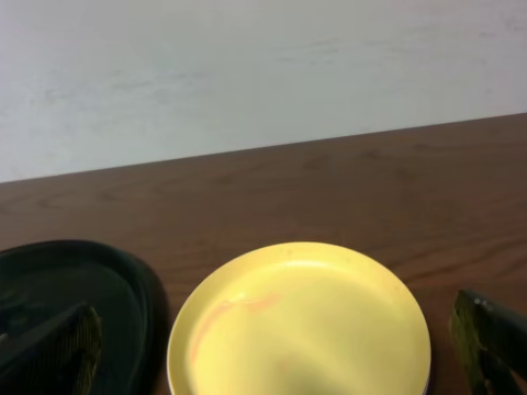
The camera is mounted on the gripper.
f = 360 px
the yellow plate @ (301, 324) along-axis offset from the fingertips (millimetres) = 149
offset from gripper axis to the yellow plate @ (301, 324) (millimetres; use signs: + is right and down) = [29, 144]
